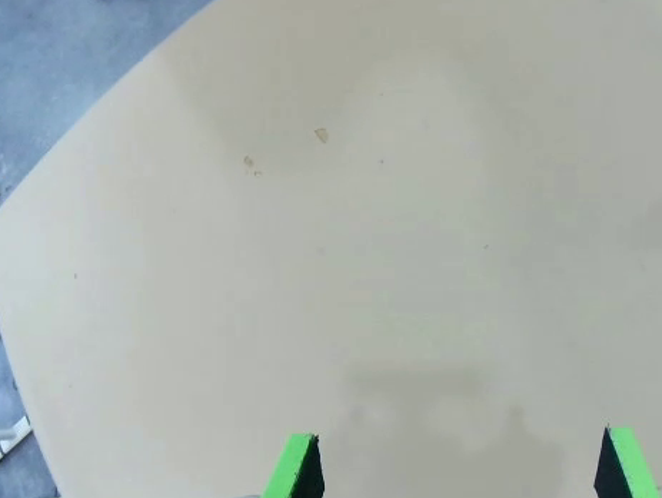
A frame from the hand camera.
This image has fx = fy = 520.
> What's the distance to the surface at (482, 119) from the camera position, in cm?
32.0 centimeters
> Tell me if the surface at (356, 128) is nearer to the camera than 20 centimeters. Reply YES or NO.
NO
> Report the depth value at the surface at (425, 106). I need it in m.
0.335 meters
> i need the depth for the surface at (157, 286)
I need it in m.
0.384 meters
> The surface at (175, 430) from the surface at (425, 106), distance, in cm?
29.2 centimeters
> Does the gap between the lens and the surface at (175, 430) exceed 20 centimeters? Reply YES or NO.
YES
